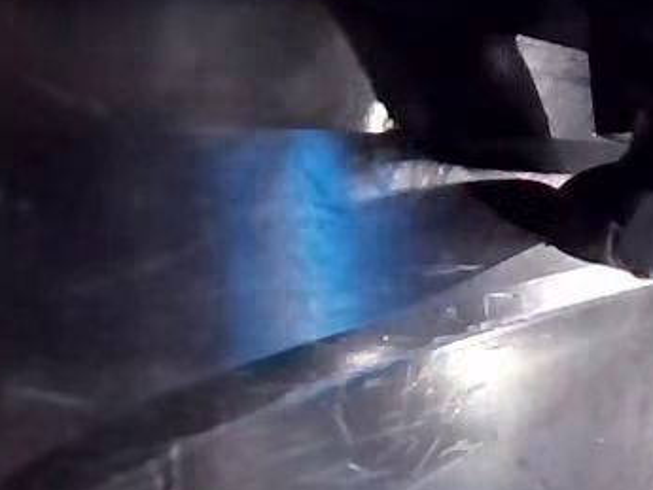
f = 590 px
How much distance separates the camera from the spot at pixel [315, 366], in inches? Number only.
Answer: 3.8
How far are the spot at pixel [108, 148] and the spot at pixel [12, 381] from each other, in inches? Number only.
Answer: 1.3
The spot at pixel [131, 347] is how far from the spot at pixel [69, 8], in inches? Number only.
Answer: 1.7
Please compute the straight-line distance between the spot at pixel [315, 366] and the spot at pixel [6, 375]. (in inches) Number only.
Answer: 1.7
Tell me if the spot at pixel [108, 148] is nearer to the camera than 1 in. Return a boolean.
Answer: false
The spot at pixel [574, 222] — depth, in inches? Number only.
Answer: 4.2
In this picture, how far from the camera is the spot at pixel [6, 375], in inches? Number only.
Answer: 3.0
